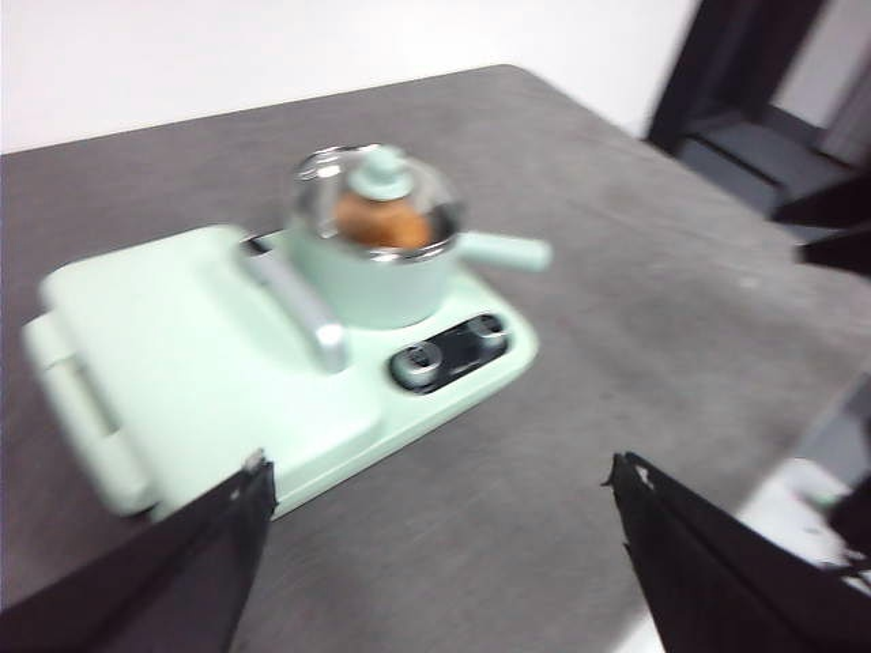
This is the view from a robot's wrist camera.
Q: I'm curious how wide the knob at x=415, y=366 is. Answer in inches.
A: Roughly 1.8 inches.
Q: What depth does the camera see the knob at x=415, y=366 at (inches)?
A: Around 19.8 inches.
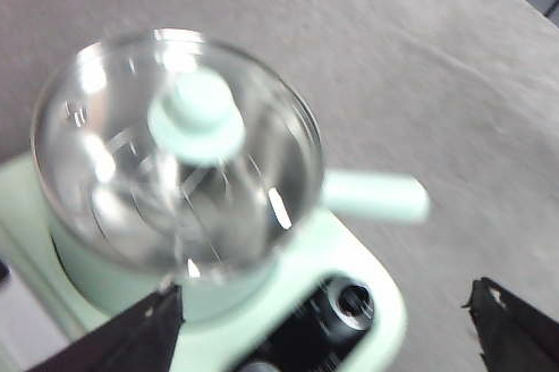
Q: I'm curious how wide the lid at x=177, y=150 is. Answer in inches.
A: Roughly 6.0 inches.
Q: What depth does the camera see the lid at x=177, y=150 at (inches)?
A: Around 10.5 inches.
